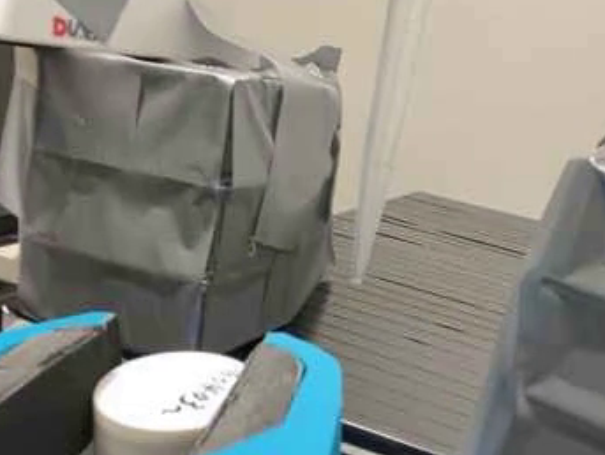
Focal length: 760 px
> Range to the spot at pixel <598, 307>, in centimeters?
20.1 cm
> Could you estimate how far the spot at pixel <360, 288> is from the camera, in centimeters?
44.7 cm
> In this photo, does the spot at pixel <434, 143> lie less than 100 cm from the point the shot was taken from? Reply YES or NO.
YES
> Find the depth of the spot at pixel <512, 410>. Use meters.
0.219 m
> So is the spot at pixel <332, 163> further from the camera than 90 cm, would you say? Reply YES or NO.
NO
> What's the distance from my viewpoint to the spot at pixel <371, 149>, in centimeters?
22.8 cm
